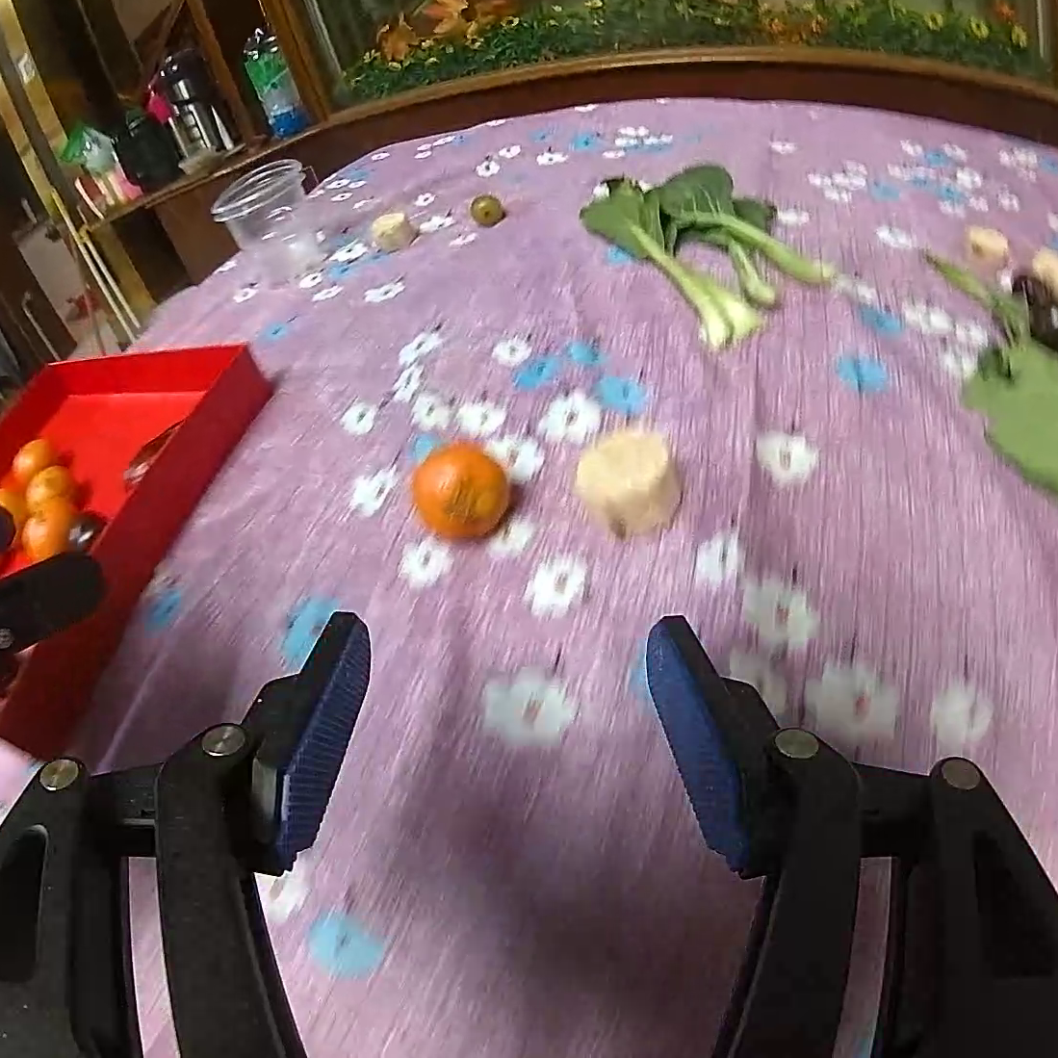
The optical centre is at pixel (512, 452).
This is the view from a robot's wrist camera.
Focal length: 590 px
Please provide the camera-relative position of the beige round chunk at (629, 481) as an (x, y, z) triple in m, using the convention x right, y down, z forward.
(0.037, 0.004, 0.176)
